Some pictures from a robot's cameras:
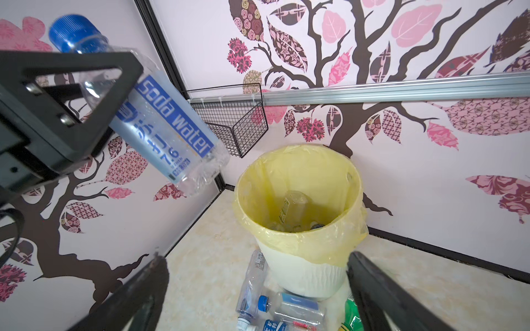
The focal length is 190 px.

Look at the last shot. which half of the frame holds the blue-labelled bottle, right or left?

left

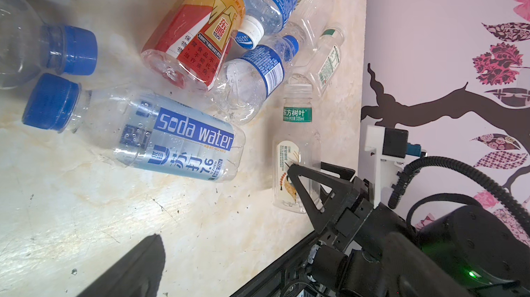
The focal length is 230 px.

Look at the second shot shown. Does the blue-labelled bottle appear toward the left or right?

left

